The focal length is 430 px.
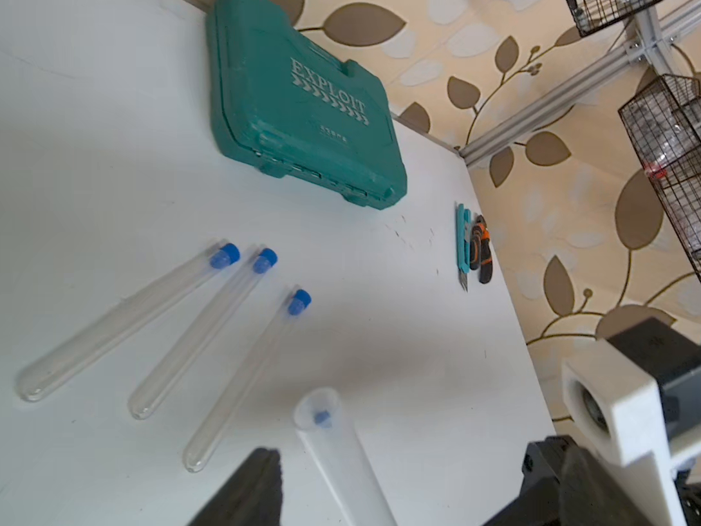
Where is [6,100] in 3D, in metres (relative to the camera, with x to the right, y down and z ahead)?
(-0.221, -0.102, 0.317)

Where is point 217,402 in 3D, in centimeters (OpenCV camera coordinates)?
(-9.1, 9.3, 34.2)

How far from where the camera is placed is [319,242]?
479mm

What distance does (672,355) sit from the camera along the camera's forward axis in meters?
0.156

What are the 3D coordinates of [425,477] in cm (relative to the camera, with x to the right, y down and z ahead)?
(8.3, 20.9, 46.2)

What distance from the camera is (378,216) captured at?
22.82 inches

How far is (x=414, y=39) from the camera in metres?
0.616

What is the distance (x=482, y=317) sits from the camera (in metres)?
0.684

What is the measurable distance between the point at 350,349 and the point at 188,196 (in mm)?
202

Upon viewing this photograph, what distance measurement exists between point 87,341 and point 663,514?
1.040 ft

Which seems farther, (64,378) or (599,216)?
(599,216)

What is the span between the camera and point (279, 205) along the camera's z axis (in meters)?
0.457

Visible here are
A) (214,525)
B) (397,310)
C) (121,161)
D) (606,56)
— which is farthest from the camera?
(606,56)

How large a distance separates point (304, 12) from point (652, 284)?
27.19 inches

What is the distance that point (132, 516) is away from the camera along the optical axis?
0.284 meters

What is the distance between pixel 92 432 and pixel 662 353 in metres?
0.303

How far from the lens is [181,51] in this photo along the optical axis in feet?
1.440

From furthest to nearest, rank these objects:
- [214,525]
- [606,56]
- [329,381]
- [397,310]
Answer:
[606,56], [397,310], [329,381], [214,525]

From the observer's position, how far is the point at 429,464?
0.473 m

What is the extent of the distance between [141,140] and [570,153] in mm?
753

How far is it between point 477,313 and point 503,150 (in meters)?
0.408

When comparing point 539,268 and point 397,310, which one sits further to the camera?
point 539,268

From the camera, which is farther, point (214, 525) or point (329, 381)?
point (329, 381)
